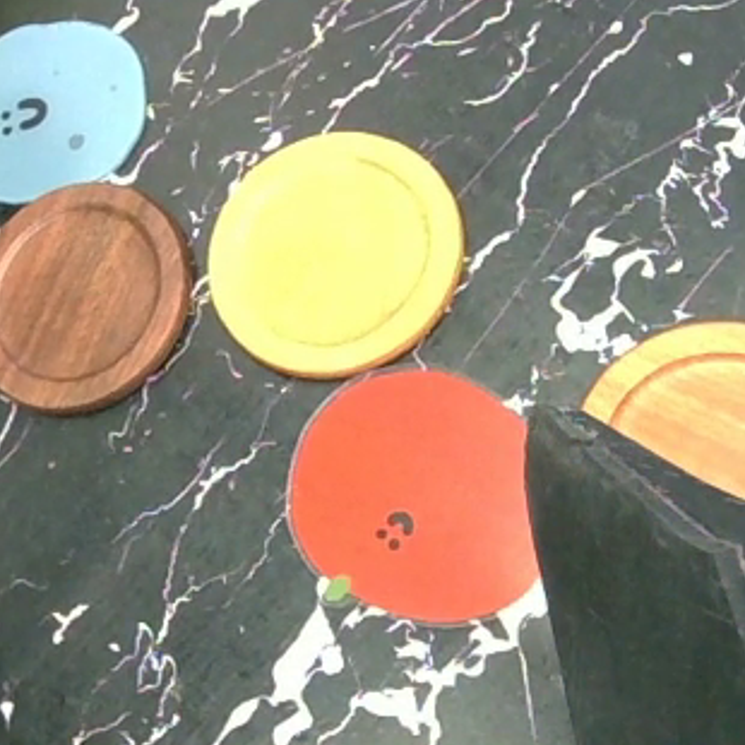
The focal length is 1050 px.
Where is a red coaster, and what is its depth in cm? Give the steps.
Pixel: (409, 460)
Edges: (399, 371), (420, 620)
Apparent size = √((420 - 399)² + (620 - 371)²) = 250 px
True size ≈ 7.8 cm
Distance = focal length × true size / apparent size = 1050 × 7.8 / 250 = 32.8 cm
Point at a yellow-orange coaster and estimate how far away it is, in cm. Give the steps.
Pixel: (340, 229)
Edges: (243, 347), (427, 163)
Apparent size = √((427 - 243)² + (347 - 163)²) = 260 px
True size ≈ 8.9 cm
Distance = focal length × true size / apparent size = 1050 × 8.9 / 260 = 35.9 cm
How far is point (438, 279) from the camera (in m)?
0.344
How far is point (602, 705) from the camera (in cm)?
11.5
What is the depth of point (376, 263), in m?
0.353
